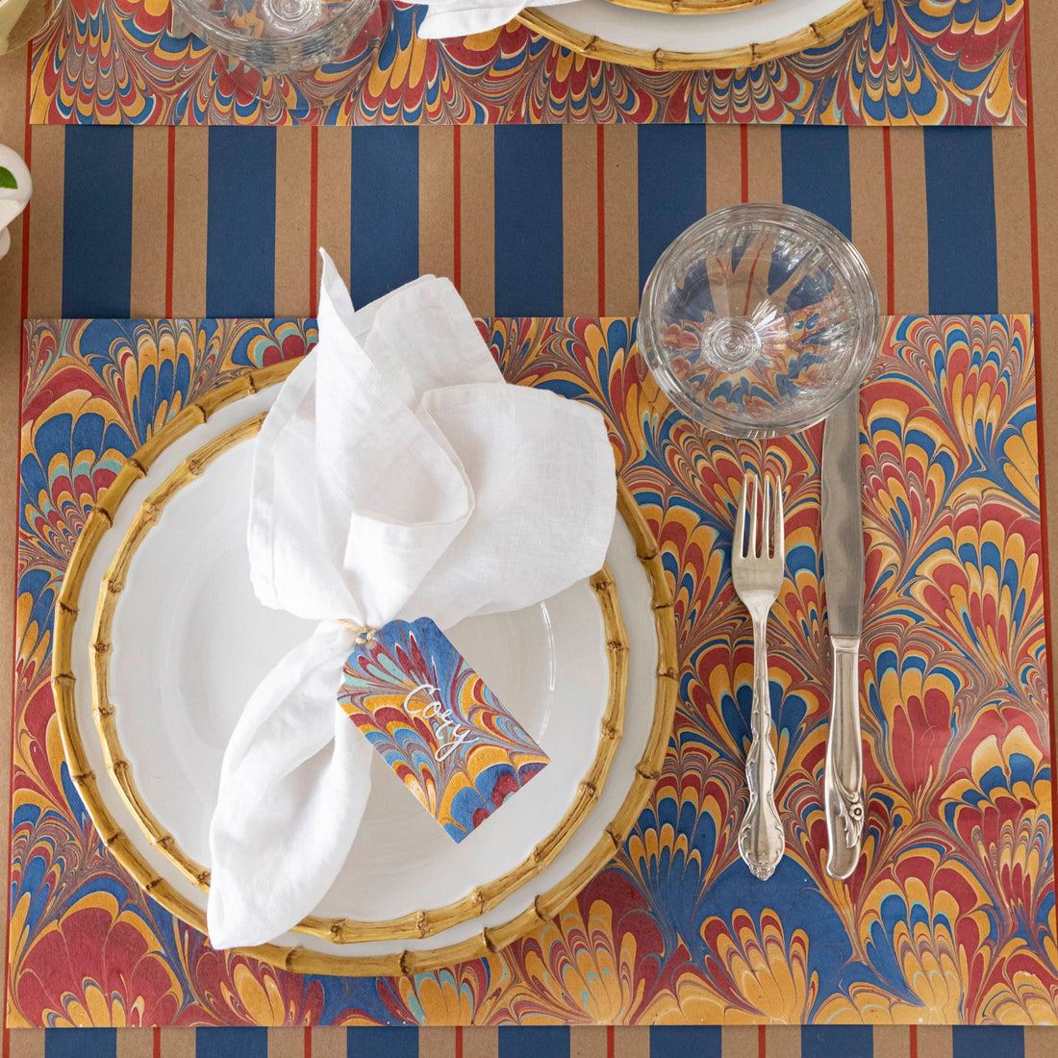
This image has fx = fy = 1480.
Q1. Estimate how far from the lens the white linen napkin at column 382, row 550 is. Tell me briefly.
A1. Depth: 56.8 cm.

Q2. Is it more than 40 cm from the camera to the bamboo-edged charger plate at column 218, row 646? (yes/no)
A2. Yes

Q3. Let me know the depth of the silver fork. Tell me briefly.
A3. Around 64.6 cm.

